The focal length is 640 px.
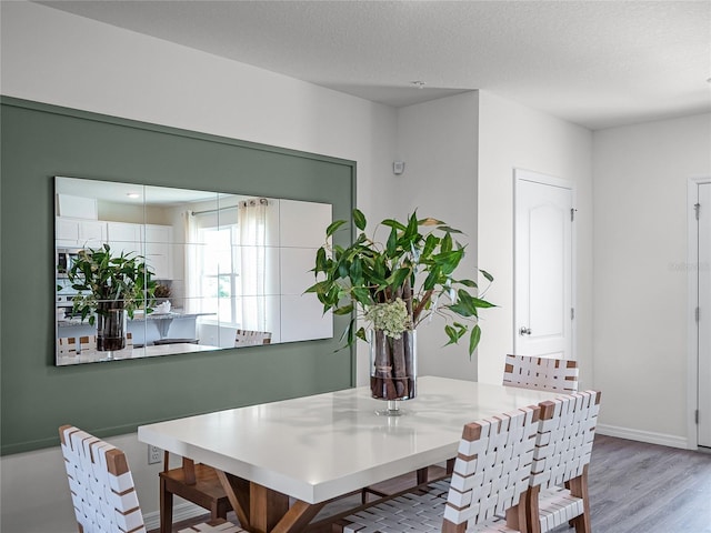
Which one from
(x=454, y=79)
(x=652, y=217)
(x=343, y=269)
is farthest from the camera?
(x=652, y=217)

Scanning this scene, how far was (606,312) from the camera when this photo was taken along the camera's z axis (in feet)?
17.4

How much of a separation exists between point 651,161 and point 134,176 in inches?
155

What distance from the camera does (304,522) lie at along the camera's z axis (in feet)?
6.35

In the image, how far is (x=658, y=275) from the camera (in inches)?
197

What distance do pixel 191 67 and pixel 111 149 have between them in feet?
2.21

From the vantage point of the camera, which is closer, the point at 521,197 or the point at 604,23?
the point at 604,23

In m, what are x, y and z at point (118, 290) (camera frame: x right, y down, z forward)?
(-1.16, 0.12, 3.12)

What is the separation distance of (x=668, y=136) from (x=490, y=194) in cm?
175

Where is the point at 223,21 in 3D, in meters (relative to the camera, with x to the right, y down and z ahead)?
(-0.63, -1.17, 3.04)

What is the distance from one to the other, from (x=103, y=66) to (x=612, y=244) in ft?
13.4

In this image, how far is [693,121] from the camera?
484 cm

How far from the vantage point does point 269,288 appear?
12.6 ft

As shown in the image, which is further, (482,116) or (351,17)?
(482,116)

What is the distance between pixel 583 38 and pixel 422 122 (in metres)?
1.48

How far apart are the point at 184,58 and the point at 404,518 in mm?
2567

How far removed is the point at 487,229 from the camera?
4.25 meters

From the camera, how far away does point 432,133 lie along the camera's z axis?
4.46 meters

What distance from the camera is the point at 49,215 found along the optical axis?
2895mm

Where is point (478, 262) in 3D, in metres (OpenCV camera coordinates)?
(0.80, -0.03, 4.19)

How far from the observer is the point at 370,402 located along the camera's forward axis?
2742mm

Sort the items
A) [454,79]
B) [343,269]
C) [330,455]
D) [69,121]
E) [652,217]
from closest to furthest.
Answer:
[330,455]
[343,269]
[69,121]
[454,79]
[652,217]

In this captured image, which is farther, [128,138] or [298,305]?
[298,305]
